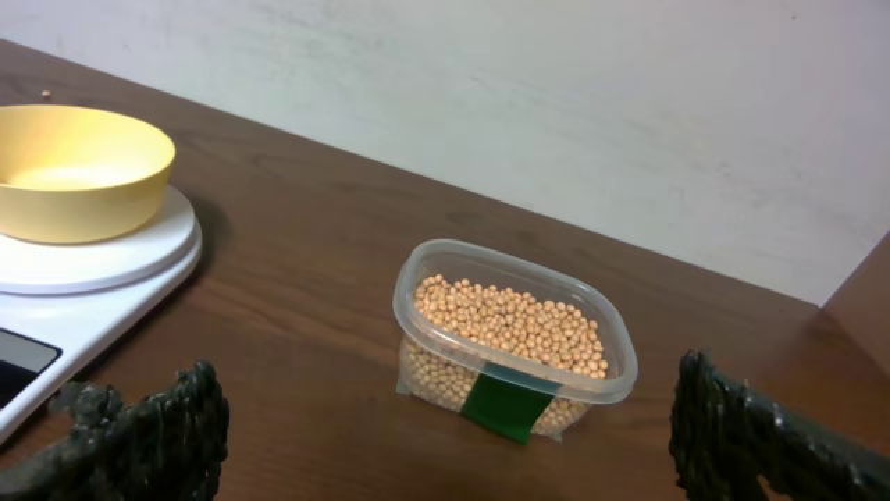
Sideways move to line up with the white scale at (78, 290), please.
Options: 8.4 in to the right | 8.4 in to the left
8.4 in to the left
How much space is there between your fingertips and the bowl at (85, 157)?
Options: 29.2 in | 14.2 in | 6.9 in
14.2 in
Along the tool's pointing axis, how far past the tip is the white scale at (78, 290)?
Options: 6.1 in | 3.6 in | 1.3 in | 2.1 in
6.1 in
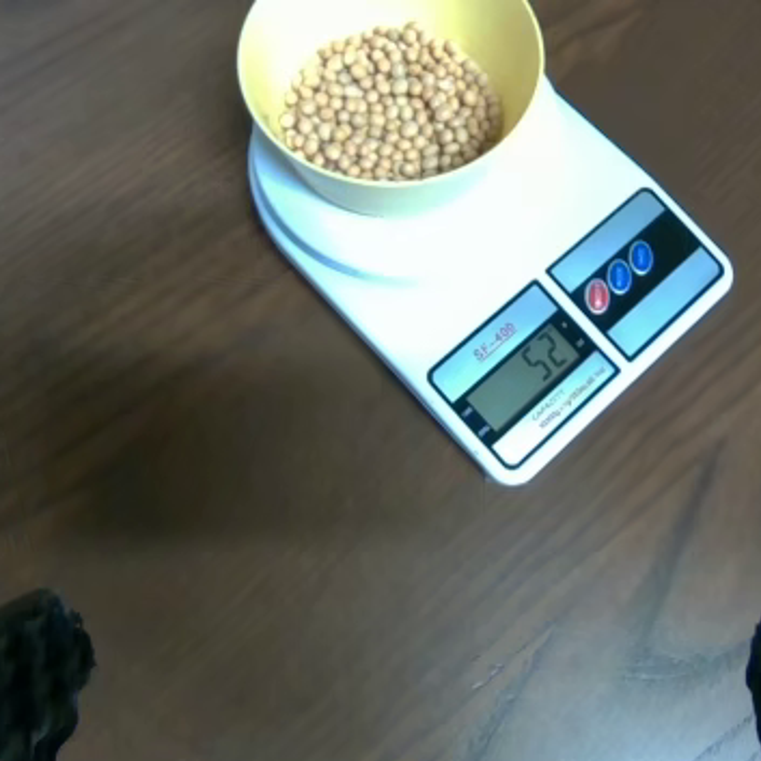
Sideways move to line up with the white scale at (520, 294), please.
Options: 1.7 in to the right | 1.7 in to the left
1.7 in to the right
Along the tool's pointing axis, how far past the tip is the white scale at (520, 294)?
Options: 15.8 in | 8.8 in | 2.8 in | 5.0 in
8.8 in
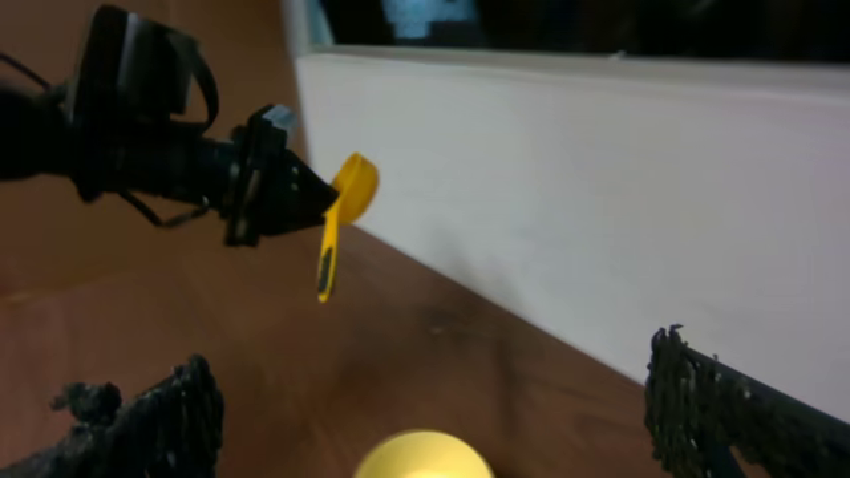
Along the tool's pointing axis, how far past the tip is the yellow scoop at (420, 453)?
Options: 8.3 in | 15.1 in
8.3 in
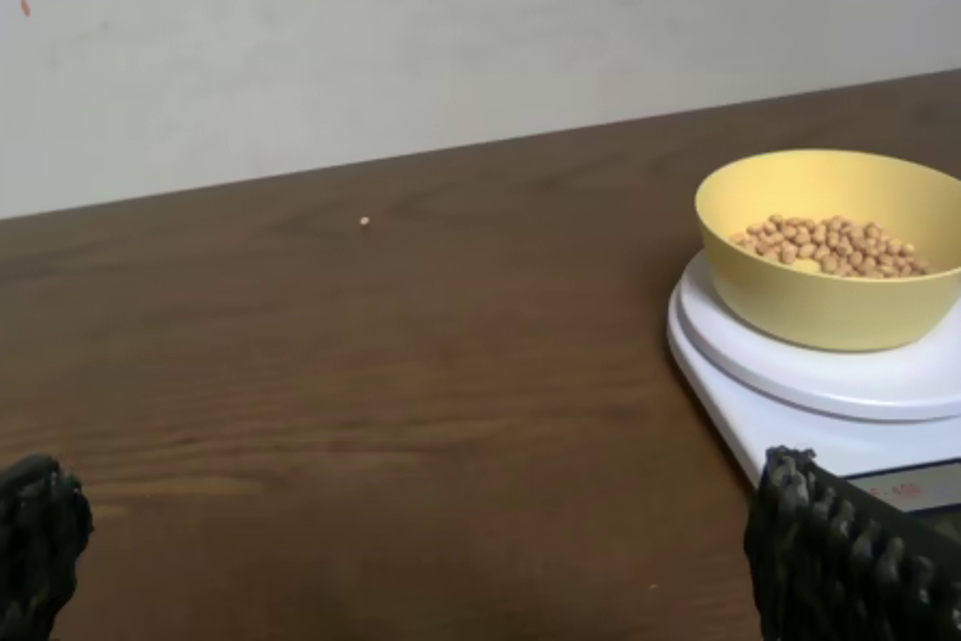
Along the tool's pointing axis, how far past the tip is the pale-yellow bowl at (826, 310)?
Options: 14.0 in | 6.6 in | 29.7 in
6.6 in
